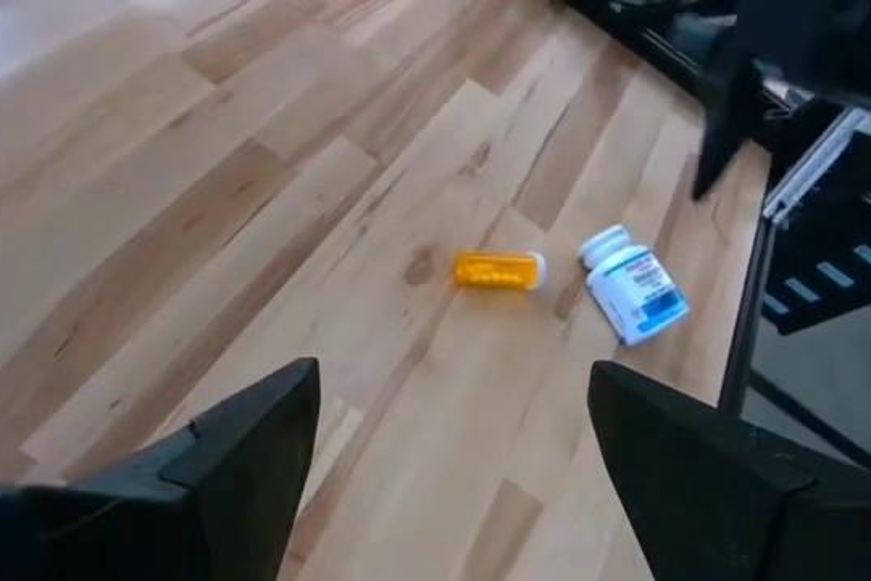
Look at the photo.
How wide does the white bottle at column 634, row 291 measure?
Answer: 53 millimetres.
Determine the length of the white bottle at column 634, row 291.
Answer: 83 millimetres.
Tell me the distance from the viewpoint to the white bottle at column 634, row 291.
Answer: 375 millimetres.
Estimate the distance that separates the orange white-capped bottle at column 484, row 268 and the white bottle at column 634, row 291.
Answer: 110 millimetres.
